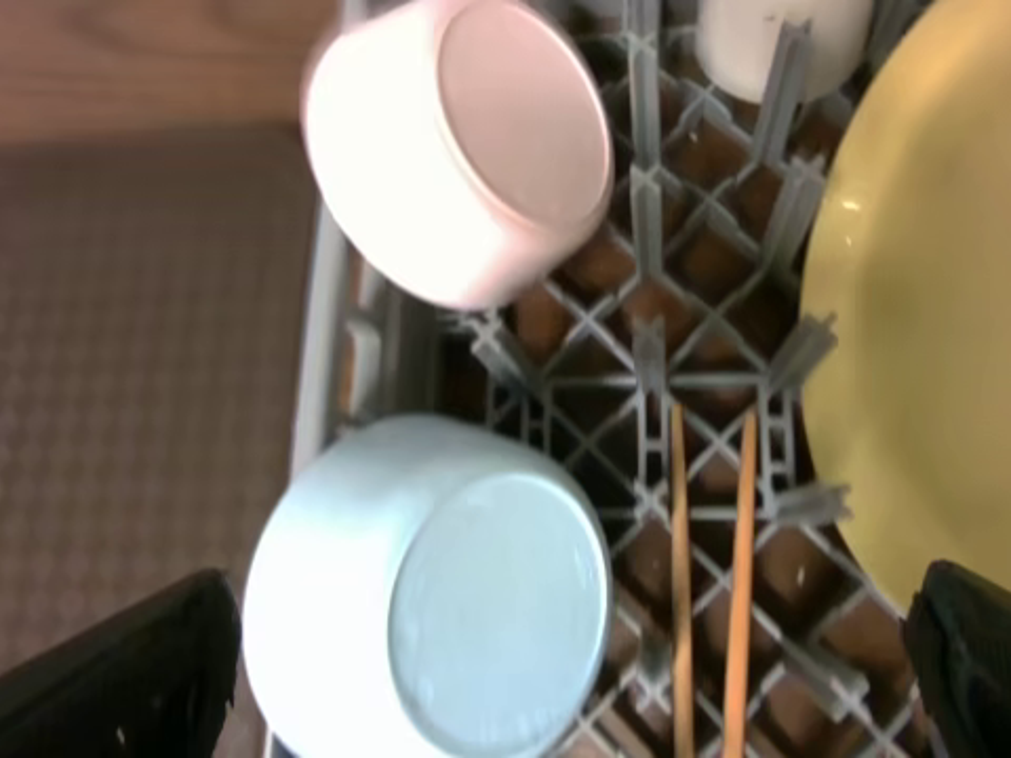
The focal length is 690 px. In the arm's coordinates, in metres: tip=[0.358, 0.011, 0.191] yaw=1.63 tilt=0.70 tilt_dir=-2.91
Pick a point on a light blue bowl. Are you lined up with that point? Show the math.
Light blue bowl: at (432, 590)
Where the gripper would land if it went straight down: (632, 581)
Gap right in the image ≈ -0.049 m
Gap up in the image ≈ 0.000 m
Image right, in the arm's axes = (cos(yaw), sin(yaw)) = (cos(1.63), sin(1.63)) = (-0.059, 0.998)
Image up, in the arm's axes = (-sin(yaw), cos(yaw)) = (-0.998, -0.059)
Move = gap right × image right + gap up × image up = -0.049 × (-0.059, 0.998) + 0.000 × (-0.998, -0.059) = (0.003, -0.049) m
Goal = tip + move = (0.358, 0.011) + (0.003, -0.049) = (0.361, -0.038) m
Length of the move = √(0.003² + (-0.049)²) = 0.049 m
Lined up (within 0.02 m)? 0.049 ≥ 0.02, so no
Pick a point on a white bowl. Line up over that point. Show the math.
White bowl: at (466, 135)
Where the gripper would land if it went straight down: (632, 581)
Gap right in the image ≈ -0.045 m
Gap up in the image ≈ 0.139 m
Image right, in the arm's axes = (cos(yaw), sin(yaw)) = (cos(1.63), sin(1.63)) = (-0.059, 0.998)
Image up, in the arm's axes = (-sin(yaw), cos(yaw)) = (-0.998, -0.059)
Move = gap right × image right + gap up × image up = -0.045 × (-0.059, 0.998) + 0.139 × (-0.998, -0.059) = (-0.136, -0.053) m
Goal = tip + move = (0.358, 0.011) + (-0.136, -0.053) = (0.222, -0.042) m
Length of the move = √((-0.136)² + (-0.053)²) = 0.146 m
Already lined up (within 0.02 m)? 0.146 ≥ 0.02, so no
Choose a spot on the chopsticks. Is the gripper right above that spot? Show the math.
Chopsticks: at (742, 573)
Where the gripper would land if it went straight down: (632, 581)
Gap right in the image ≈ 0.042 m
Gap up in the image ≈ 0.004 m
Image right, in the arm's axes = (cos(yaw), sin(yaw)) = (cos(1.63), sin(1.63)) = (-0.059, 0.998)
Image up, in the arm's axes = (-sin(yaw), cos(yaw)) = (-0.998, -0.059)
Move = gap right × image right + gap up × image up = 0.042 × (-0.059, 0.998) + 0.004 × (-0.998, -0.059) = (-0.006, 0.042) m
Goal = tip + move = (0.358, 0.011) + (-0.006, 0.042) = (0.352, 0.053) m
Length of the move = √((-0.006)² + 0.042²) = 0.042 m
Lined up (within 0.02 m)? 0.042 ≥ 0.02, so no
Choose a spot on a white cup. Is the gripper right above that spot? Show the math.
White cup: at (740, 47)
Where the gripper would land if it went straight down: (632, 581)
Gap right in the image ≈ 0.052 m
Gap up in the image ≈ 0.220 m
Image right, in the arm's axes = (cos(yaw), sin(yaw)) = (cos(1.63), sin(1.63)) = (-0.059, 0.998)
Image up, in the arm's axes = (-sin(yaw), cos(yaw)) = (-0.998, -0.059)
Move = gap right × image right + gap up × image up = 0.052 × (-0.059, 0.998) + 0.220 × (-0.998, -0.059) = (-0.223, 0.039) m
Goal = tip + move = (0.358, 0.011) + (-0.223, 0.039) = (0.135, 0.050) m
Length of the move = √((-0.223)² + 0.039²) = 0.226 m
Lined up (within 0.02 m)? 0.226 ≥ 0.02, so no
